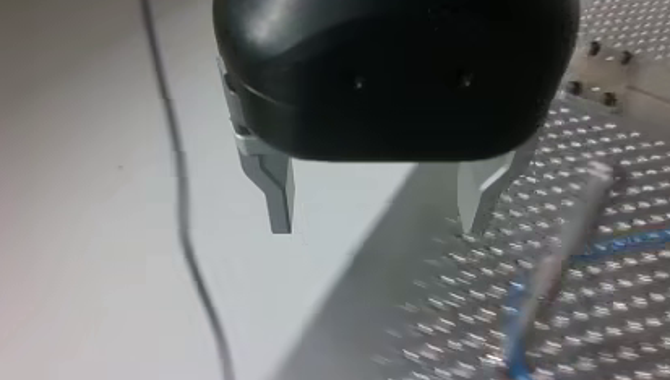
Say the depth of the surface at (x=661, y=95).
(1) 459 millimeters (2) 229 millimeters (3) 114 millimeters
1
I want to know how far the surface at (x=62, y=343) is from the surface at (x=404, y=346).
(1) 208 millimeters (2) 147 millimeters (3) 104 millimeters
1
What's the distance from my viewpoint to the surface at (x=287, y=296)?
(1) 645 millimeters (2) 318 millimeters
2
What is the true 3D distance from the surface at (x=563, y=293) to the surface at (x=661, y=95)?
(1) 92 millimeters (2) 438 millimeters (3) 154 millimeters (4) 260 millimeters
4
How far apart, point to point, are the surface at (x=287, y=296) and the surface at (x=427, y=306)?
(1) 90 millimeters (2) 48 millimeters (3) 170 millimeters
1
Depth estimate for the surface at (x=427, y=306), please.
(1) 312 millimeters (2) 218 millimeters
1
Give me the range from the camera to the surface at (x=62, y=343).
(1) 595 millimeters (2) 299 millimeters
2
